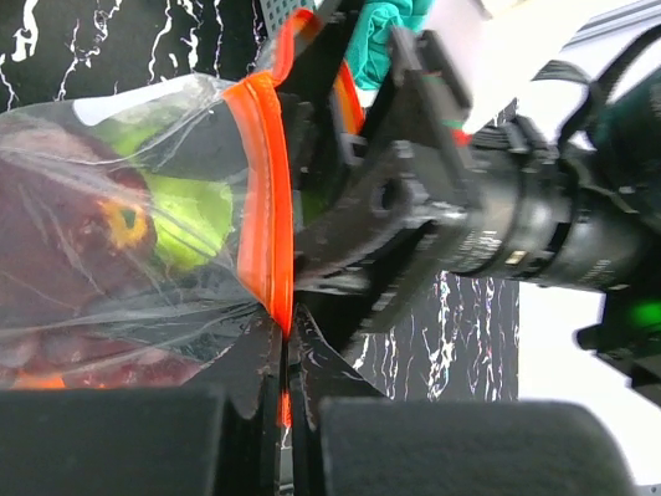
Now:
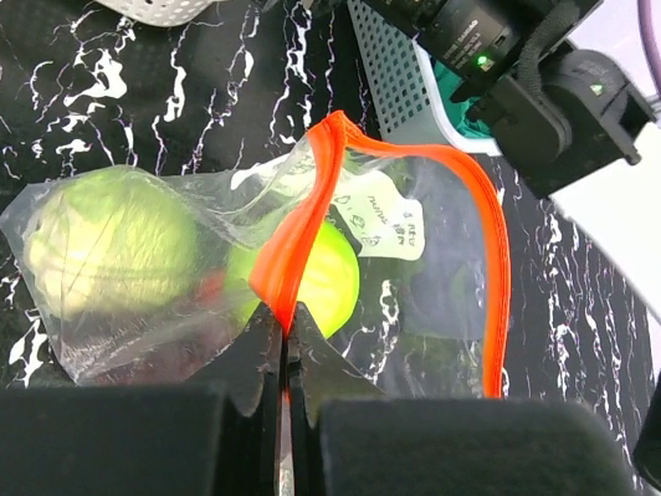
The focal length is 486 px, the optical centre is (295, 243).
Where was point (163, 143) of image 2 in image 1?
[13, 90]
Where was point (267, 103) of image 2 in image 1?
[145, 38]
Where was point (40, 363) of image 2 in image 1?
out of view
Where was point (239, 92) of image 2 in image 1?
[109, 24]
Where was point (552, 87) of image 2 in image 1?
moved
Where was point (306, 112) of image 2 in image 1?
[191, 49]
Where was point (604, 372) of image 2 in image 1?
[479, 303]
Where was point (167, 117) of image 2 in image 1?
[16, 56]
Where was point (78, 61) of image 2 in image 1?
out of view
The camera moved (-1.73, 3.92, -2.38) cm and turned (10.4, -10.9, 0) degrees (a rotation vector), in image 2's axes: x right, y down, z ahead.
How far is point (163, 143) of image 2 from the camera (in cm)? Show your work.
Same point in image 1: (13, 90)
Lens distortion: small
Corrected for the turn = (13, 90) rotated by (-10.4, 10.9, 0) degrees = (133, 191)
Shift in y = 191 - 143 = 48 px
Pixels from centre = 191 - 243 = -52 px
Depth = (focal length * move down - pixels from centre * move ahead) / shift = (486 * 3.92 - (-52) * (-2.38)) / 48 = (1905.12 - 123.76) / 48 = 1781.36 / 48 = 37.1 cm
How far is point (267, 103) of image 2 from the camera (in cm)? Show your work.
Same point in image 1: (145, 38)
Lens distortion: small
Corrected for the turn = (145, 38) rotated by (-10.4, 10.9, 0) degrees = (247, 141)
Shift in y = 141 - 103 = 38 px
Pixels from centre = 141 - 243 = -102 px
Depth = (focal length * move down - pixels from centre * move ahead) / shift = (486 * 3.92 - (-102) * (-2.38)) / 38 = (1905.12 - 242.76) / 38 = 1662.36 / 38 = 43.7 cm
